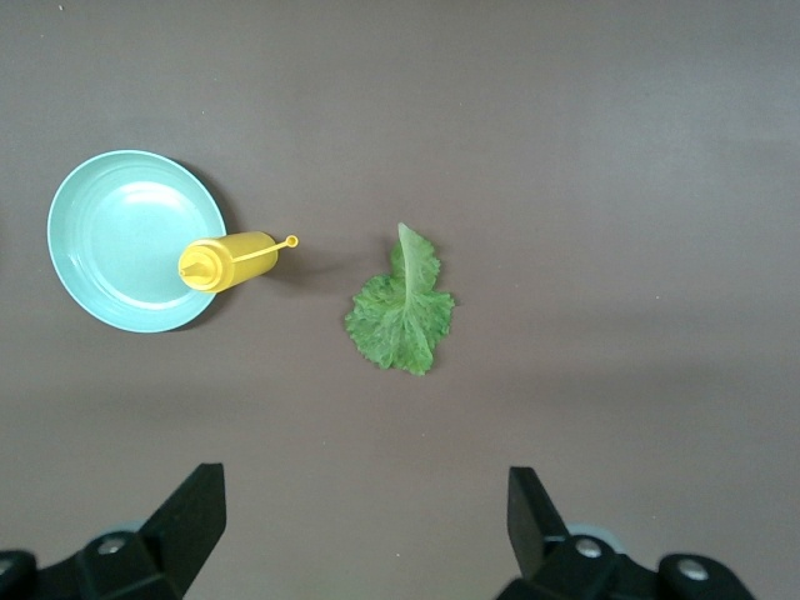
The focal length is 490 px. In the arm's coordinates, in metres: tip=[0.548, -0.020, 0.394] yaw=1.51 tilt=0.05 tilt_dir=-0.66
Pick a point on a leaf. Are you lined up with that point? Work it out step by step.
Leaf: at (398, 321)
Where the gripper would land: (400, 300)
Offset right in the image ≈ -0.004 m
Offset up in the image ≈ -0.024 m
Image right, in the arm's axes = (cos(yaw), sin(yaw)) = (cos(1.51), sin(1.51)) = (0.061, 0.998)
Image up, in the arm's axes = (-sin(yaw), cos(yaw)) = (-0.998, 0.061)
Move = offset right × image right + offset up × image up = -0.004 × (0.061, 0.998) + (-0.024) × (-0.998, 0.061) = (0.024, -0.005) m
Target = tip + move = (0.548, -0.020) + (0.024, -0.005) = (0.572, -0.025) m
Distance to move = √(0.024² + (-0.005)²) = 0.025 m
Lined up (within 0.02 m)? 0.025 ≥ 0.02, so no
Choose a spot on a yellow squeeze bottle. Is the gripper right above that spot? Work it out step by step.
Yellow squeeze bottle: at (215, 263)
Where the gripper would land: (400, 300)
Offset right in the image ≈ -0.149 m
Offset up in the image ≈ 0.056 m
Image right, in the arm's axes = (cos(yaw), sin(yaw)) = (cos(1.51), sin(1.51)) = (0.061, 0.998)
Image up, in the arm's axes = (-sin(yaw), cos(yaw)) = (-0.998, 0.061)
Move = offset right × image right + offset up × image up = -0.149 × (0.061, 0.998) + 0.056 × (-0.998, 0.061) = (-0.065, -0.145) m
Target = tip + move = (0.548, -0.020) + (-0.065, -0.145) = (0.483, -0.165) m
Distance to move = √((-0.065)² + (-0.145)²) = 0.159 m
Lined up (within 0.02 m)? 0.159 ≥ 0.02, so no
